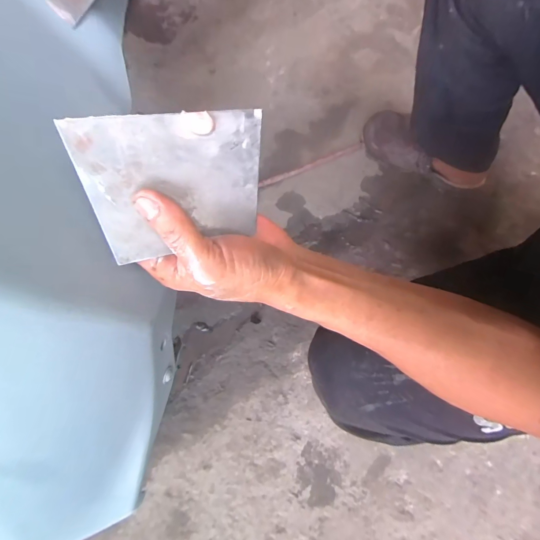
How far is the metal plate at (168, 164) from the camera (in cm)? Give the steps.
Endpoints: (53, 121), (262, 121)
Physical size ≈ 14.0 cm
Size in the image = 262 - 53 = 209 px
Focal length ≈ 330 px
Depth = focal length × physical size / size in the image = 330 × 14.0 / 209 = 22.1 cm
